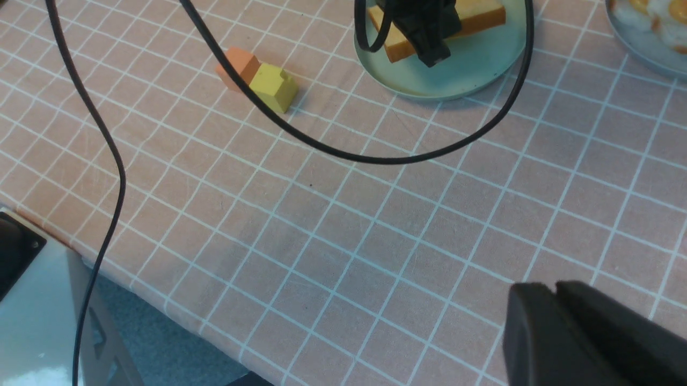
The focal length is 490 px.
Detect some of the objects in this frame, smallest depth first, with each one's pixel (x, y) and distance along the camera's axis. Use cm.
- light blue plate: [647, 47]; 47.0 cm
- light green plate: [475, 61]; 50.8 cm
- yellow block: [272, 85]; 51.5 cm
- orange block: [247, 64]; 53.3 cm

